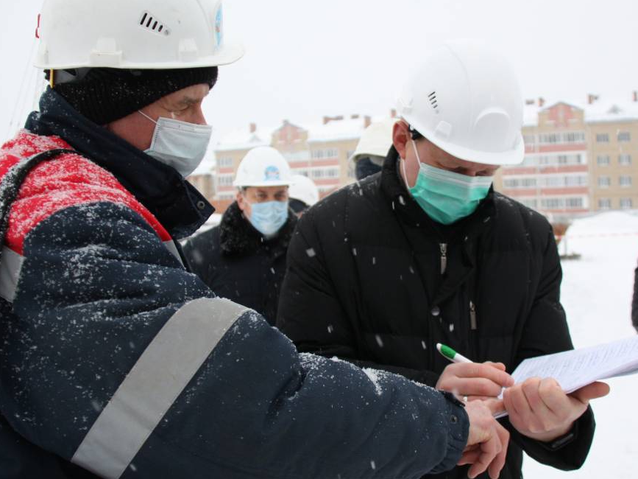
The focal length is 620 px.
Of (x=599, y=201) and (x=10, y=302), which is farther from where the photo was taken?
(x=599, y=201)

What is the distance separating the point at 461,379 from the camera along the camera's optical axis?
173cm

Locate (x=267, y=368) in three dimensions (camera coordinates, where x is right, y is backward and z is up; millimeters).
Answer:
(-86, -1034, -217)

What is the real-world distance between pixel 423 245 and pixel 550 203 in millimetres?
64599

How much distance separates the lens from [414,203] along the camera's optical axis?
7.22 ft

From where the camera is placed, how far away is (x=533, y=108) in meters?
65.3

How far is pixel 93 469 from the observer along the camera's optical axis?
104 cm

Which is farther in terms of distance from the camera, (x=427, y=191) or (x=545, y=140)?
(x=545, y=140)

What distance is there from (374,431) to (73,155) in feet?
2.59

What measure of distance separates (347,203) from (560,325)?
0.89 metres

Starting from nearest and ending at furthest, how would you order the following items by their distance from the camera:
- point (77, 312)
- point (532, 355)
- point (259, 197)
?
point (77, 312), point (532, 355), point (259, 197)

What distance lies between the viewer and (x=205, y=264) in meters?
4.89

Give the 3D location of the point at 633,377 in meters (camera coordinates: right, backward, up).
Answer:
(4.13, -7.86, -1.81)

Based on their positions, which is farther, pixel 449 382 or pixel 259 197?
pixel 259 197

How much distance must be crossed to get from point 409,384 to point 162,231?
0.59 metres

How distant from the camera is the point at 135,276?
1.02 m

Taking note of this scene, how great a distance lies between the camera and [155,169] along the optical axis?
4.67ft

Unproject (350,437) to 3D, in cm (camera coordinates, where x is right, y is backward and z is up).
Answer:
(6, -109, -35)

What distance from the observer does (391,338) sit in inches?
80.8

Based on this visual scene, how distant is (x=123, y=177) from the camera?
1392 mm

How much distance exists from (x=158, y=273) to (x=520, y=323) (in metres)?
1.49

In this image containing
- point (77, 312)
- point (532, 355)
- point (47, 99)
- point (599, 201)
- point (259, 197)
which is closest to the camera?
point (77, 312)

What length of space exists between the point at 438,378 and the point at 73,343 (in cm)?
126
